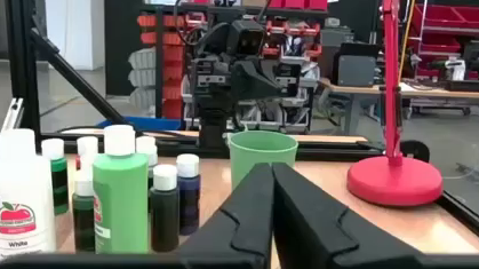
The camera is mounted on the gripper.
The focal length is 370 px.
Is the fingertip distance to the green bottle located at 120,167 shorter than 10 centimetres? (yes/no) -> No.
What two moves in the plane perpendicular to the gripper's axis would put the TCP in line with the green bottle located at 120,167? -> 10.8 centimetres to the left / 10.1 centimetres down.
